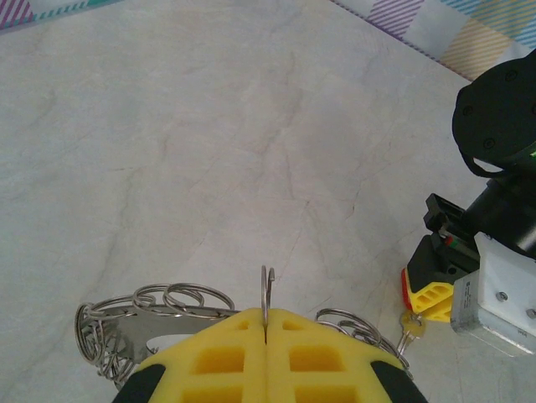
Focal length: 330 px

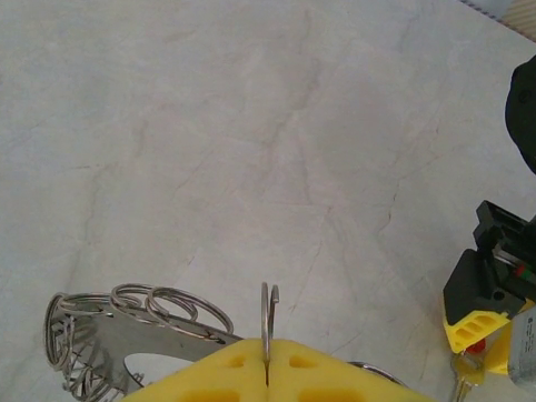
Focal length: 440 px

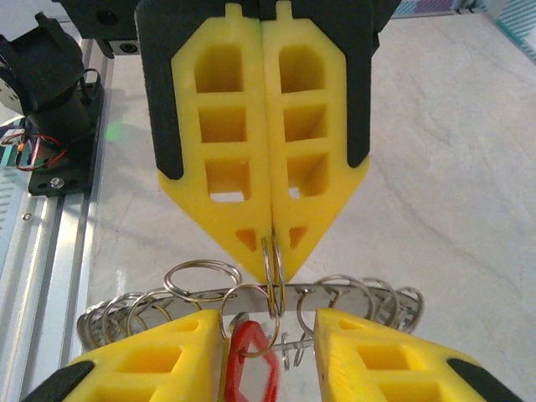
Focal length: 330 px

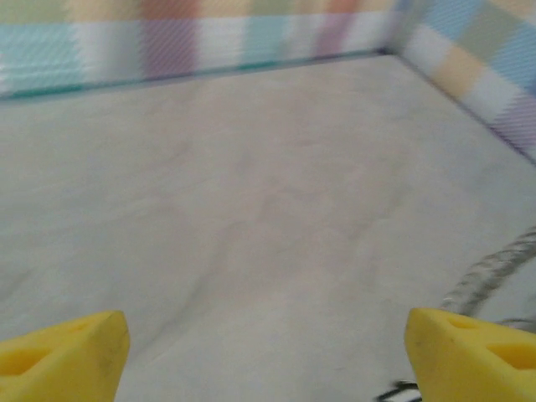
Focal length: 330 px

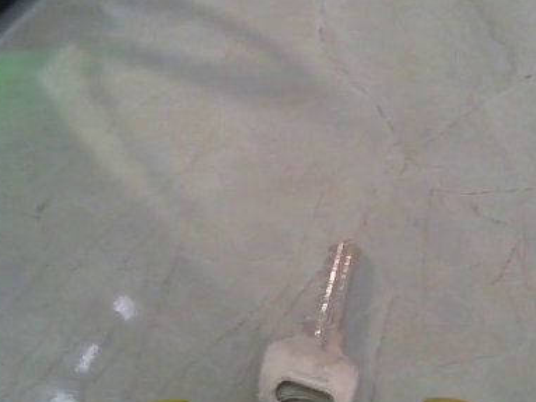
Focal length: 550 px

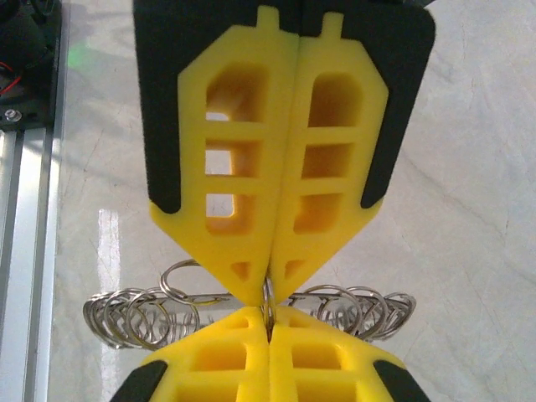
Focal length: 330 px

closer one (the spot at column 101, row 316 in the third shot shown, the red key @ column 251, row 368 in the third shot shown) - The spot at column 101, row 316 in the third shot shown.
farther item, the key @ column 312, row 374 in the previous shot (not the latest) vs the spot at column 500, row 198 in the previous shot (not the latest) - The spot at column 500, row 198 in the previous shot (not the latest).
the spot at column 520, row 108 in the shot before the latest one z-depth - 18.7 centimetres.
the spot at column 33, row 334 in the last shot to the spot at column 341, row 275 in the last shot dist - 27.3 centimetres.
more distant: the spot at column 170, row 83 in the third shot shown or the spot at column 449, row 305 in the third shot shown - The spot at column 449, row 305 in the third shot shown.
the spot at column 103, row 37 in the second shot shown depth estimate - 43.1 centimetres.
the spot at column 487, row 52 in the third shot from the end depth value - 66.0 centimetres.
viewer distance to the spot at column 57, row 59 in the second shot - 39.9 centimetres.
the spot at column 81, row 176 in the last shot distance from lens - 33.3 centimetres.
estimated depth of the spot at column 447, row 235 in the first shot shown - 24.8 centimetres.
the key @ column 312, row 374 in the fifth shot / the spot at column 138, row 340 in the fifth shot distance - 4.5 centimetres.
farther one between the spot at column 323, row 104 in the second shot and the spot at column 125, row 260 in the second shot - The spot at column 323, row 104 in the second shot.
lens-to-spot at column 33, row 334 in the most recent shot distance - 27.5 centimetres.
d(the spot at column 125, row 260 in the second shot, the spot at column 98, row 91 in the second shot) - 17.2 centimetres.
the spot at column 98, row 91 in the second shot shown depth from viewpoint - 38.7 centimetres.
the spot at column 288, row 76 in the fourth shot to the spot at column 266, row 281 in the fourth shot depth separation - 26.3 centimetres.
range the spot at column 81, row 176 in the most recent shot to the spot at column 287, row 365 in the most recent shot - 33.5 centimetres.
